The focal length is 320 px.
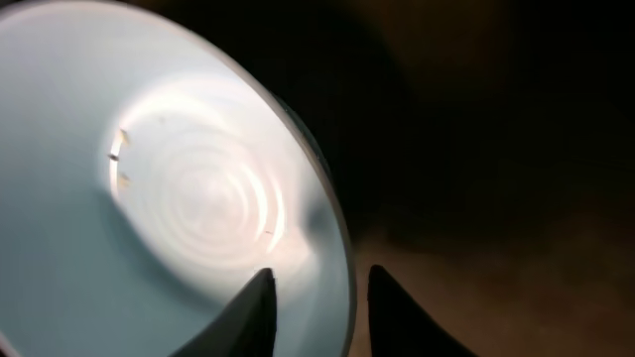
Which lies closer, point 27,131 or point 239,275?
point 27,131

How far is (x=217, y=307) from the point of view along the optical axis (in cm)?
12.5

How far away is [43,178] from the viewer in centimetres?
10.1

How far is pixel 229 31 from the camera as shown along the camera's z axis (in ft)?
0.332

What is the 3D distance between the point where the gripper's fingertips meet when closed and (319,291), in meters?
0.018

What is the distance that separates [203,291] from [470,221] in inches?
3.93

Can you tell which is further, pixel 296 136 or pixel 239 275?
pixel 239 275

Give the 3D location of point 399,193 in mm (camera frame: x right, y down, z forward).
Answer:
(27, 5, 104)

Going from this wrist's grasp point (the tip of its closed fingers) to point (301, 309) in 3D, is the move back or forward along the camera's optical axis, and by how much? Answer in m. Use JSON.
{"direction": "forward", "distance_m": 0.019}

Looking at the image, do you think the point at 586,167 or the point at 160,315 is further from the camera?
the point at 160,315

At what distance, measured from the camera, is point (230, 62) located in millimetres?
97

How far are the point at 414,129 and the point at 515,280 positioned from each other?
5.9cm

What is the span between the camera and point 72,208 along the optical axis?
4.29 inches

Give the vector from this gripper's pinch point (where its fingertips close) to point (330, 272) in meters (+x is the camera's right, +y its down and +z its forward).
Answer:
(0.006, -0.003, 0.014)

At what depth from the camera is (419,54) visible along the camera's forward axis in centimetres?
9.2

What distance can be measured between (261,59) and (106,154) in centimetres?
6.4

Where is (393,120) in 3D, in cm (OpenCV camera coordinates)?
(2.4, -1.7, 9.8)

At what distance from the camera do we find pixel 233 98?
102 millimetres

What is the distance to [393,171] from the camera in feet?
0.335

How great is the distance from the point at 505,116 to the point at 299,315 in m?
0.093

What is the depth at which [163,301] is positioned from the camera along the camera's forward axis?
120mm

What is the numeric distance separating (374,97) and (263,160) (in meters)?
0.040

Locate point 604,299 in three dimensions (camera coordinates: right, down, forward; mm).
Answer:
(90, 38, 99)

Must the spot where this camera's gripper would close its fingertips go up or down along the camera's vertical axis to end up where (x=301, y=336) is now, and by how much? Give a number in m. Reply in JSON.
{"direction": "down", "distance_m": 0.021}

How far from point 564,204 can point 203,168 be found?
4.44 inches
